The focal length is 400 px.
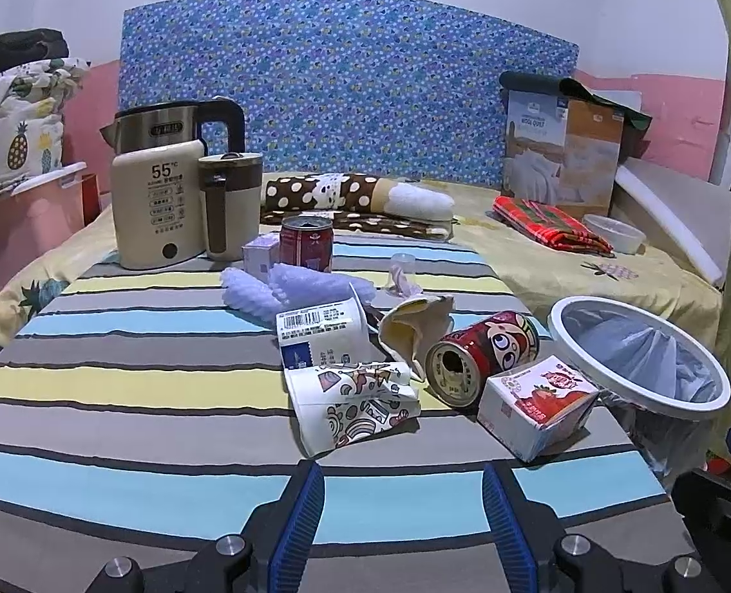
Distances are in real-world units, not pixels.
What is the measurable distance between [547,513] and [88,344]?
38.6cm

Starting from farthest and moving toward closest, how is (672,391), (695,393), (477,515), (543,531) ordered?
(672,391) → (695,393) → (477,515) → (543,531)

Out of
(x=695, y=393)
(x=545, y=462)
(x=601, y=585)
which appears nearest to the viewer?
(x=601, y=585)

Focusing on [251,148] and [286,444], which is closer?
[286,444]

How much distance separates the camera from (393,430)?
0.242m

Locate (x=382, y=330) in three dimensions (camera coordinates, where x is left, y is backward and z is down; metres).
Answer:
(-0.012, -0.292, 0.025)

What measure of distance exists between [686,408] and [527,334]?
0.588 feet

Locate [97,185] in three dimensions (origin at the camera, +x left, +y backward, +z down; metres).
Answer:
(1.063, -1.274, -0.487)

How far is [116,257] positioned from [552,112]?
1.377 m

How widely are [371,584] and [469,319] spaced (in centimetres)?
29.1

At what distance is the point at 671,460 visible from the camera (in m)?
0.282

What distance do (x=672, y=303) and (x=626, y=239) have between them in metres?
0.388

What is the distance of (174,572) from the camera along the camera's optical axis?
6.5 cm

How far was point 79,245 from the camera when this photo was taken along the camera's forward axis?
30.08 inches

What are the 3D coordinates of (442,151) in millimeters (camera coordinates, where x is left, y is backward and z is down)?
(-309, -1598, -630)

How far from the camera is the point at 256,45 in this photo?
1.299 m

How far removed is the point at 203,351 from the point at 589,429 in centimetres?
31.3

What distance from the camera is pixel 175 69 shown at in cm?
127.3

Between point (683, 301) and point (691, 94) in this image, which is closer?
point (683, 301)

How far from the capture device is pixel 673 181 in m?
1.060

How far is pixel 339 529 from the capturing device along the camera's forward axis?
0.172 m

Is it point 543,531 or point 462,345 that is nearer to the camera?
point 543,531

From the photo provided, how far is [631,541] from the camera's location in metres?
0.154
